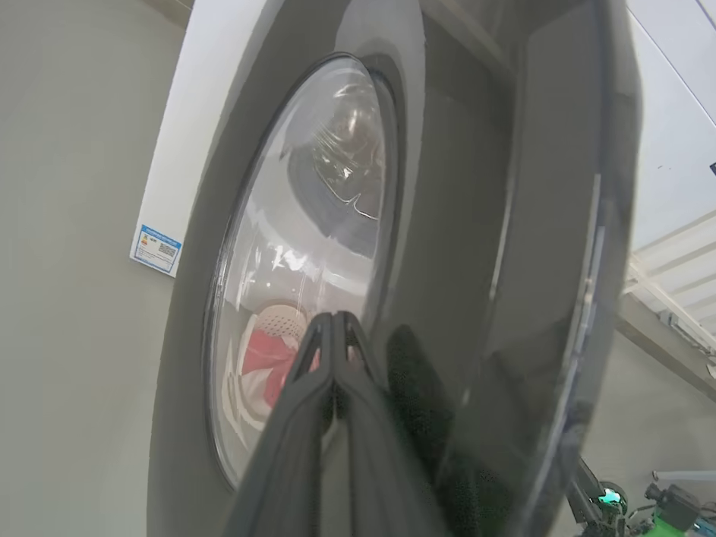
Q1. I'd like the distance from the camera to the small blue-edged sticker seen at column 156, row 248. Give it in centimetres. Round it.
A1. Around 56 centimetres

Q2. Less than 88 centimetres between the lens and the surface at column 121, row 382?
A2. Yes

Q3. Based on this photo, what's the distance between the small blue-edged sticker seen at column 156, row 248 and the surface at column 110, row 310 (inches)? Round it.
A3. Around 6 inches

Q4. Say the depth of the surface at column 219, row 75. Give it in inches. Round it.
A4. Around 14 inches

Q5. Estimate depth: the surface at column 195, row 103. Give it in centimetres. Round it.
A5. Around 37 centimetres

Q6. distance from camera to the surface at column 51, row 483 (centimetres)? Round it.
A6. Around 46 centimetres

